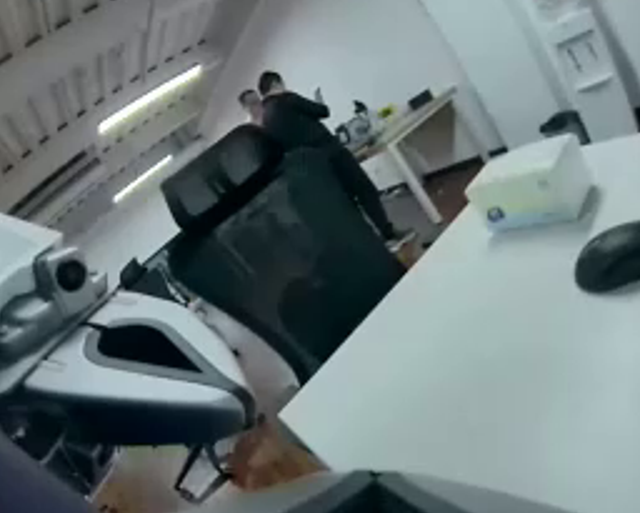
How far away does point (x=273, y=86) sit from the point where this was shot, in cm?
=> 262.9
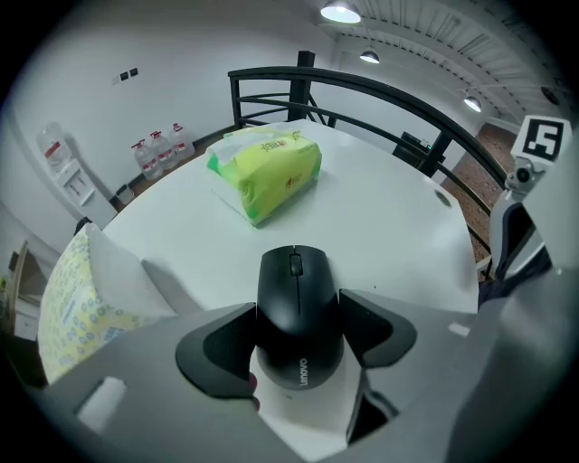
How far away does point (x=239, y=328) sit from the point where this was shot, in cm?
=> 7.6
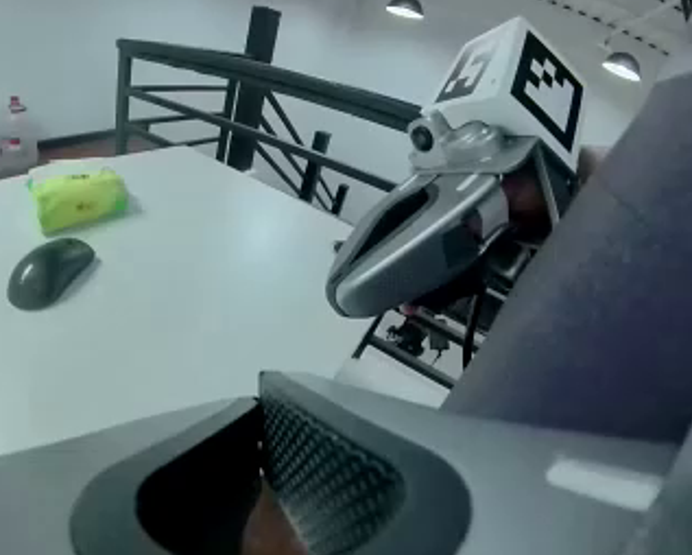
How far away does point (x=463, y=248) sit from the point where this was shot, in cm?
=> 16.9
